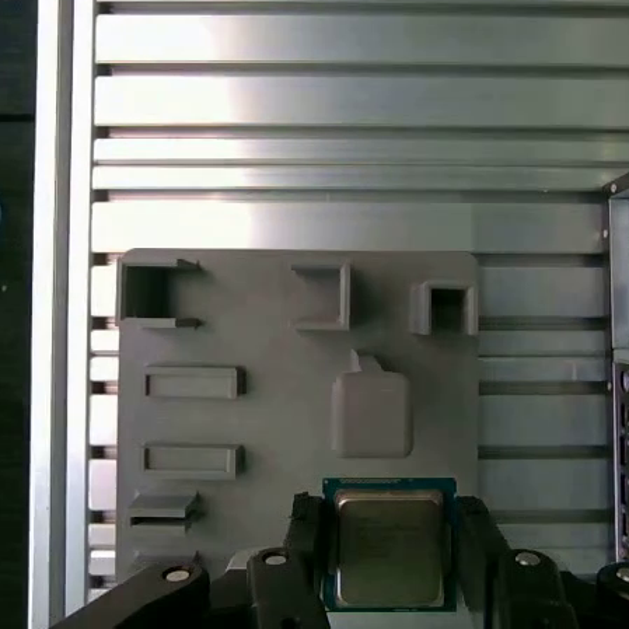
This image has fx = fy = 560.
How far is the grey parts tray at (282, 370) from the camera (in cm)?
33.8
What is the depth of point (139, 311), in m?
0.312
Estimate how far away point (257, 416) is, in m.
0.334
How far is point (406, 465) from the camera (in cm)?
33.4
